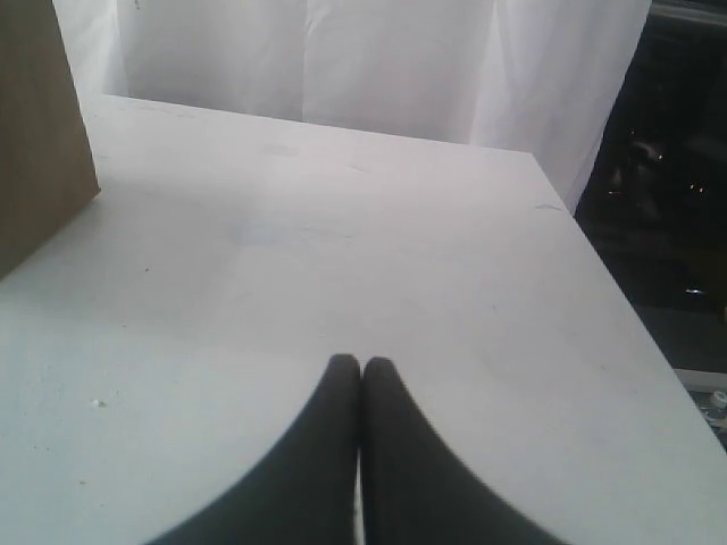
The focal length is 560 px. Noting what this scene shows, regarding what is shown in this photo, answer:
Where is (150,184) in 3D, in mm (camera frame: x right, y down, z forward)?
(-204, -61, 541)

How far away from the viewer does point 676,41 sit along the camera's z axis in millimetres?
1495

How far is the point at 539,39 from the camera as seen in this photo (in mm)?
724

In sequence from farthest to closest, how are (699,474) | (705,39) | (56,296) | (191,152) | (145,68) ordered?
(705,39) → (145,68) → (191,152) → (56,296) → (699,474)

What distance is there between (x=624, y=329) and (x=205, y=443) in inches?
12.59

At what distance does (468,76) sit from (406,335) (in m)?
0.483

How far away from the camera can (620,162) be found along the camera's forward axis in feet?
5.656

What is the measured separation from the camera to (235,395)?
33.3cm

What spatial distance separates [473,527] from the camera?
0.062 metres

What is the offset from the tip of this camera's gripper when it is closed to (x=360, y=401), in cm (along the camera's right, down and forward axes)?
(0.0, -0.6, -2.5)

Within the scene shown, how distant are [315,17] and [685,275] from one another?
5.406ft

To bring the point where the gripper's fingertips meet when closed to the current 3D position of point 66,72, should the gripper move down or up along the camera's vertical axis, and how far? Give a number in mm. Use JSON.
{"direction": "up", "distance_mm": 160}

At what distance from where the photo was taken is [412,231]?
1.736 feet

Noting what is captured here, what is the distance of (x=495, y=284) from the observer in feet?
1.538

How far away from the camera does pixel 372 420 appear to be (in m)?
0.090

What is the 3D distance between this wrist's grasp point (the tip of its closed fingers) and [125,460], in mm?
221

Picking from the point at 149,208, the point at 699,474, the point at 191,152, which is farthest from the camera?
the point at 191,152

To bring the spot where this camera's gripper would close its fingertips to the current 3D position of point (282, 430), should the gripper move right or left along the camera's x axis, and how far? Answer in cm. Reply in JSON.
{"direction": "left", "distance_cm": 4.5}

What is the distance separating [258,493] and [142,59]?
79.5cm

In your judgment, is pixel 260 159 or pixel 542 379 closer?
pixel 542 379

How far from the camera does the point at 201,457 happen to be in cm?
29.6

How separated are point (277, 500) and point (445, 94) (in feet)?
2.493

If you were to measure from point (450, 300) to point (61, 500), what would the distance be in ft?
0.936

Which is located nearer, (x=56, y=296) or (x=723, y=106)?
(x=56, y=296)

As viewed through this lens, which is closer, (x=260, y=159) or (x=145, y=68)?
(x=260, y=159)

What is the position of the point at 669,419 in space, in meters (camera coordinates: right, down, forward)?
(0.196, 0.110, 0.362)

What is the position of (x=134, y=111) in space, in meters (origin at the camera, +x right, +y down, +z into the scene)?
(-0.279, -0.167, 0.691)
